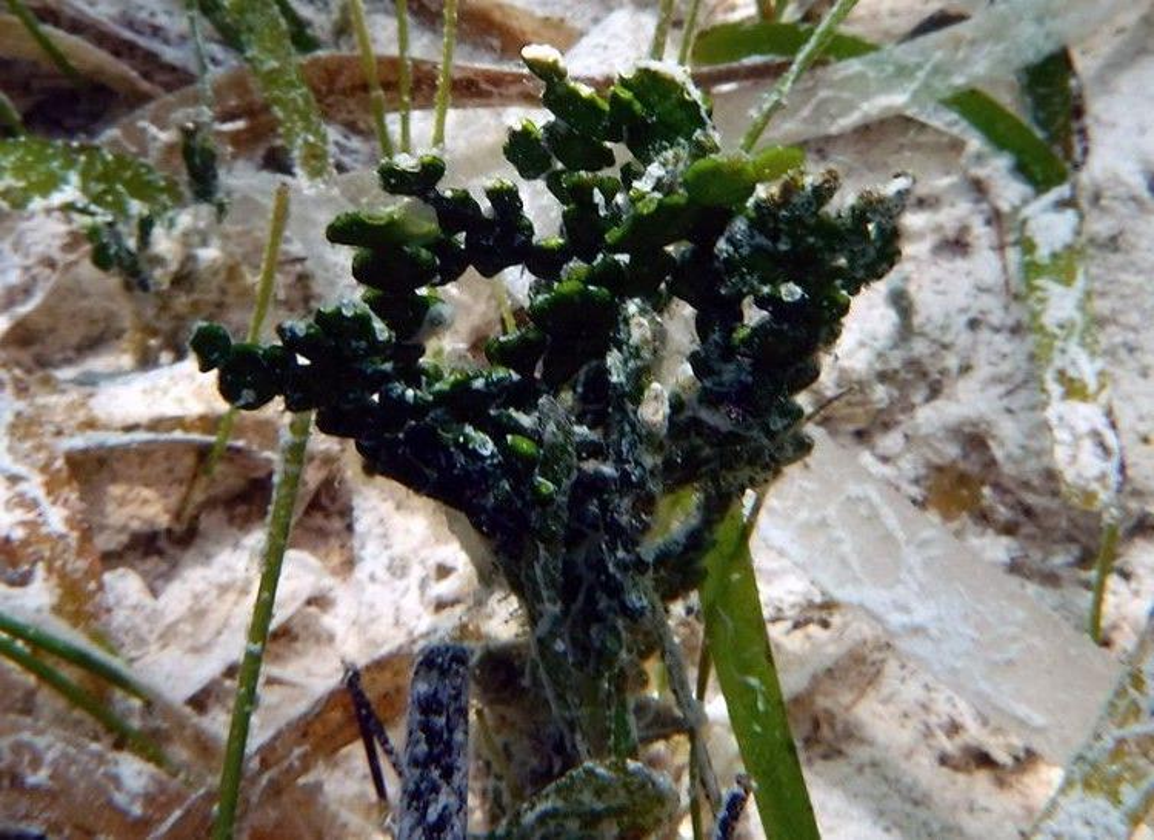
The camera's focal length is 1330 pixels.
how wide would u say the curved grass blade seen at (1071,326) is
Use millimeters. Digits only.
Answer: 9
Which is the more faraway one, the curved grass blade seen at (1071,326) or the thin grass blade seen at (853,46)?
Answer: thin grass blade
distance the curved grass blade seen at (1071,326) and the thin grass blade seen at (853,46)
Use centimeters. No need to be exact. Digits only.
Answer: 7
